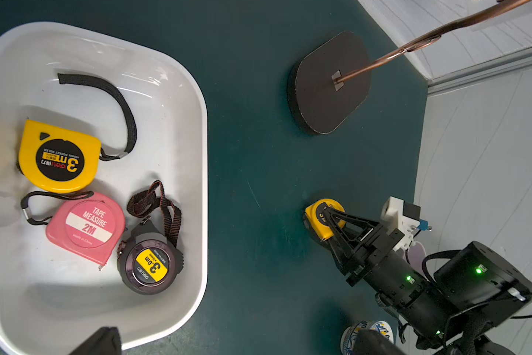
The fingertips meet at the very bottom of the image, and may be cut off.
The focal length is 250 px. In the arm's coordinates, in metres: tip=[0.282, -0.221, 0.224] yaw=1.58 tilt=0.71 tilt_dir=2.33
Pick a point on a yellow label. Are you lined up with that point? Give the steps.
Yellow label: pixel (150, 262)
Where the gripper would land if lowered straight down: (142, 258)
Offset right in the picture ≈ 0.007 m
Offset up in the picture ≈ -0.005 m
Picture right, in the arm's axes = (cos(yaw), sin(yaw)) = (cos(1.58), sin(1.58)) = (-0.009, 1.000)
Picture up, in the arm's axes = (-sin(yaw), cos(yaw)) = (-1.000, -0.009)
Move = offset right × picture right + offset up × picture up = 0.007 × (-0.009, 1.000) + (-0.005) × (-1.000, -0.009) = (0.005, 0.007) m
Target = tip + move = (0.282, -0.221) + (0.005, 0.007) = (0.287, -0.214) m
Length of the move = √(0.005² + 0.007²) = 0.009 m
Lined up (within 0.02 m)? 0.009 < 0.02, so yes
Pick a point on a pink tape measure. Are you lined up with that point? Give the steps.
Pink tape measure: pixel (85, 226)
Where the gripper would land if lowered straight down: (142, 258)
Offset right in the picture ≈ -0.047 m
Offset up in the picture ≈ 0.029 m
Picture right, in the arm's axes = (cos(yaw), sin(yaw)) = (cos(1.58), sin(1.58)) = (-0.009, 1.000)
Picture up, in the arm's axes = (-sin(yaw), cos(yaw)) = (-1.000, -0.009)
Move = offset right × picture right + offset up × picture up = -0.047 × (-0.009, 1.000) + 0.029 × (-1.000, -0.009) = (-0.029, -0.047) m
Target = tip + move = (0.282, -0.221) + (-0.029, -0.047) = (0.253, -0.268) m
Length of the move = √((-0.029)² + (-0.047)²) = 0.055 m
Lined up (within 0.02 m)? 0.055 ≥ 0.02, so no
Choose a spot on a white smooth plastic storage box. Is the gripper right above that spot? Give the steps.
White smooth plastic storage box: pixel (51, 299)
Where the gripper would land if lowered straight down: (142, 258)
Offset right in the picture ≈ -0.075 m
Offset up in the picture ≈ -0.034 m
Picture right, in the arm's axes = (cos(yaw), sin(yaw)) = (cos(1.58), sin(1.58)) = (-0.009, 1.000)
Picture up, in the arm's axes = (-sin(yaw), cos(yaw)) = (-1.000, -0.009)
Move = offset right × picture right + offset up × picture up = -0.075 × (-0.009, 1.000) + (-0.034) × (-1.000, -0.009) = (0.035, -0.075) m
Target = tip + move = (0.282, -0.221) + (0.035, -0.075) = (0.317, -0.296) m
Length of the move = √(0.035² + (-0.075)²) = 0.083 m
Lined up (within 0.02 m)? 0.083 ≥ 0.02, so no
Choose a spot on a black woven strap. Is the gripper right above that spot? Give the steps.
Black woven strap: pixel (68, 78)
Where the gripper would land if lowered straight down: (142, 258)
Offset right in the picture ≈ -0.061 m
Offset up in the picture ≈ 0.158 m
Picture right, in the arm's axes = (cos(yaw), sin(yaw)) = (cos(1.58), sin(1.58)) = (-0.009, 1.000)
Picture up, in the arm's axes = (-sin(yaw), cos(yaw)) = (-1.000, -0.009)
Move = offset right × picture right + offset up × picture up = -0.061 × (-0.009, 1.000) + 0.158 × (-1.000, -0.009) = (-0.157, -0.062) m
Target = tip + move = (0.282, -0.221) + (-0.157, -0.062) = (0.125, -0.283) m
Length of the move = √((-0.157)² + (-0.062)²) = 0.169 m
Lined up (within 0.02 m)? 0.169 ≥ 0.02, so no
